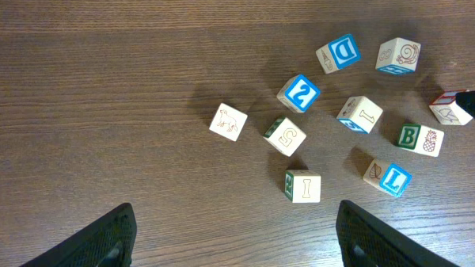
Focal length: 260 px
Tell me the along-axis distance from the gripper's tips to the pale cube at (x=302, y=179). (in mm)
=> 150 millimeters.
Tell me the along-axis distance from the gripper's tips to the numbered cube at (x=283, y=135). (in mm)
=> 167 millimeters.
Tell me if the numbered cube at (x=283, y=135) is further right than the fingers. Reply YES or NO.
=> YES.
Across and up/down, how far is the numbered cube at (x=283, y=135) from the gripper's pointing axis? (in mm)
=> Right 48 millimeters, down 56 millimeters.
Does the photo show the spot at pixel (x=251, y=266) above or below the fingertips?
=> Below.
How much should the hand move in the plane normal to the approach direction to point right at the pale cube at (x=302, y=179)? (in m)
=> Right 0.069 meters, down 0.101 meters.
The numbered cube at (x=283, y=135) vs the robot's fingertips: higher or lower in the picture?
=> Higher.
